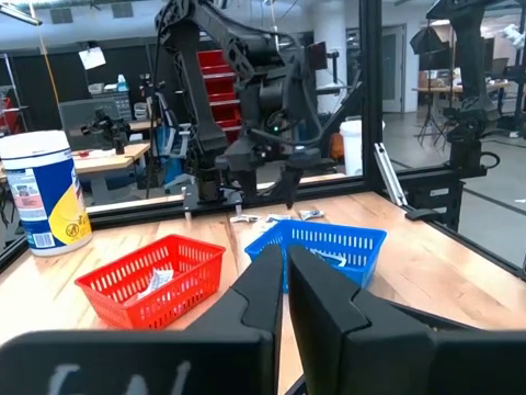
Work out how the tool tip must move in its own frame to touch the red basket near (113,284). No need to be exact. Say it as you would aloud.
Nineteen centimetres to the left, nineteen centimetres down, twenty-eight centimetres forward
